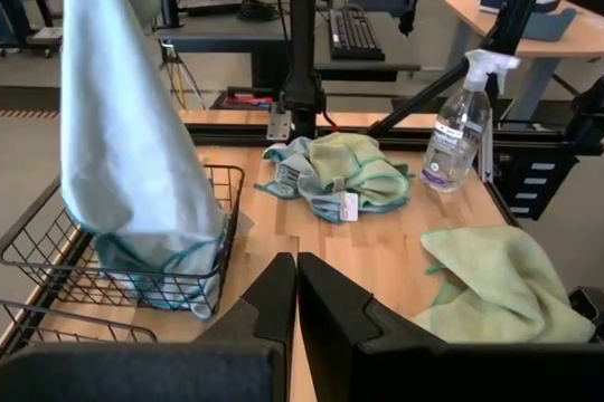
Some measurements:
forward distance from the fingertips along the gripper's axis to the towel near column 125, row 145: 29 cm
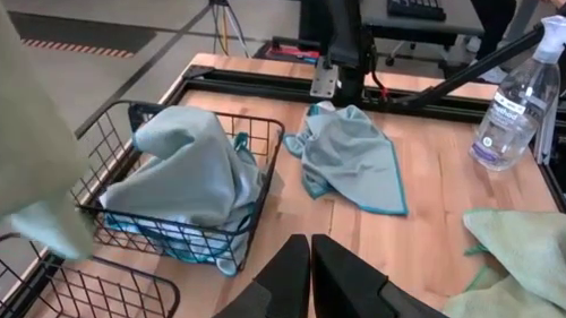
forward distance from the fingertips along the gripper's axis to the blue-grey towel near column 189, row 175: 31 cm
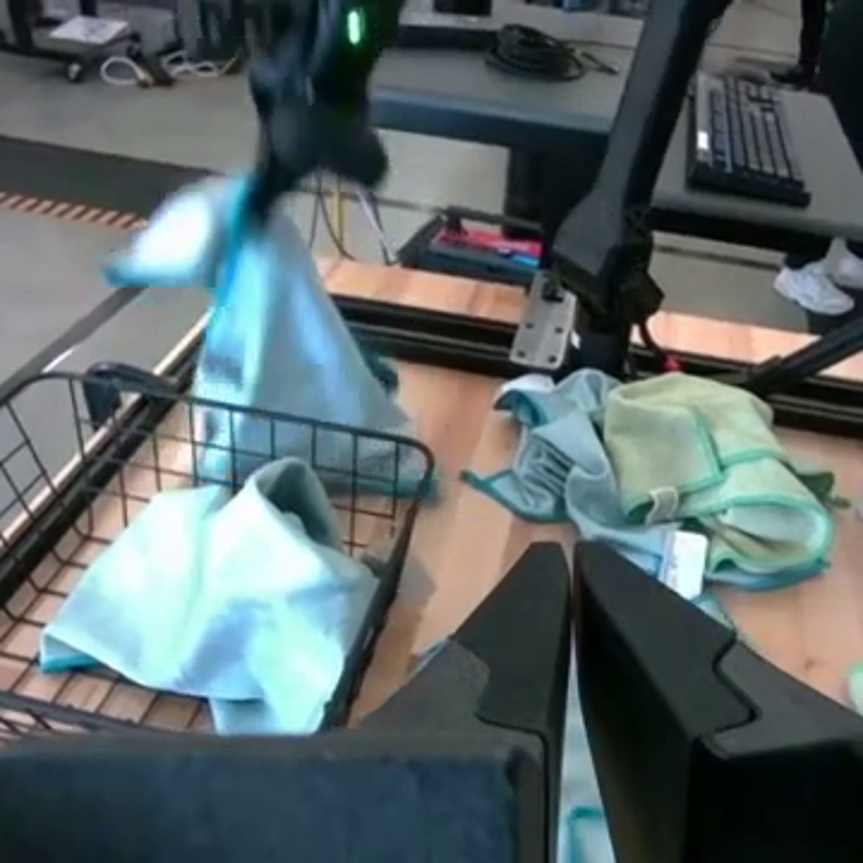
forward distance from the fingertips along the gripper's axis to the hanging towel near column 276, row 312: 42 cm
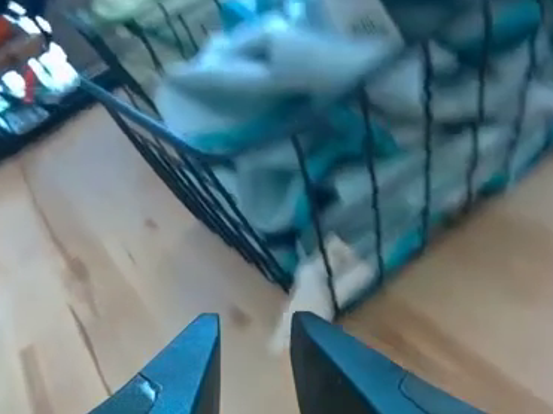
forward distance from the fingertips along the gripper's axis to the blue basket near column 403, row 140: 10 cm
